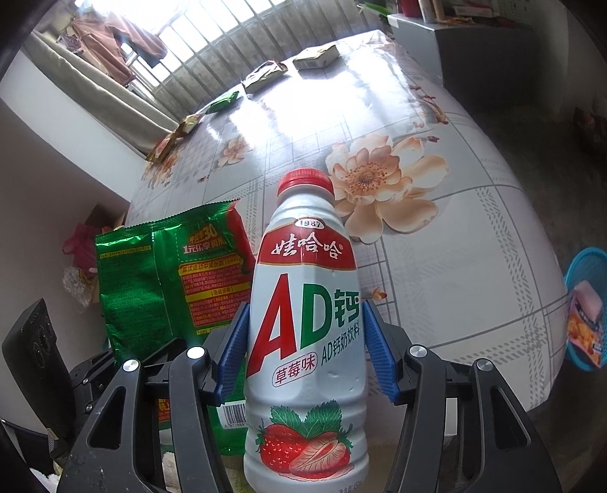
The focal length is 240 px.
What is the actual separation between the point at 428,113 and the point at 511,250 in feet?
0.50

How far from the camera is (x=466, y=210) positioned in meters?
0.14

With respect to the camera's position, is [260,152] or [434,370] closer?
[434,370]

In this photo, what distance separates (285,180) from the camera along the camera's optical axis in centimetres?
15.4

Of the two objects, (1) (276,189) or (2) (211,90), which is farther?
(2) (211,90)

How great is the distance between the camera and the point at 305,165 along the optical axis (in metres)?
0.23

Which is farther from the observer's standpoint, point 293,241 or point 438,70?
point 438,70

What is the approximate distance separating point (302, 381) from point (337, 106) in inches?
11.03

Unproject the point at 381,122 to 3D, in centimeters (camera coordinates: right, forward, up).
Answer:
(7.8, 20.5, 12.6)

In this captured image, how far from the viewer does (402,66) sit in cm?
23.5

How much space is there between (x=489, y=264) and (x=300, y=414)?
137 millimetres

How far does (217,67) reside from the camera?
1496 millimetres

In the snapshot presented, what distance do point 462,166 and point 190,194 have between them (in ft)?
1.11

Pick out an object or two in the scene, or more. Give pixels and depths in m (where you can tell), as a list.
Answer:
- blue basket [586, 268]
- red cap [305, 179]: 0.149 m

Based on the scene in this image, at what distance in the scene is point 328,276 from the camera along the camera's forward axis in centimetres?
10.6

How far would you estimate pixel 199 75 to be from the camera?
5.004ft

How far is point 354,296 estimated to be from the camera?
4.26 inches

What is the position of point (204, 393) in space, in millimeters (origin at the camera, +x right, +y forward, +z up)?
(-33, 62, -48)
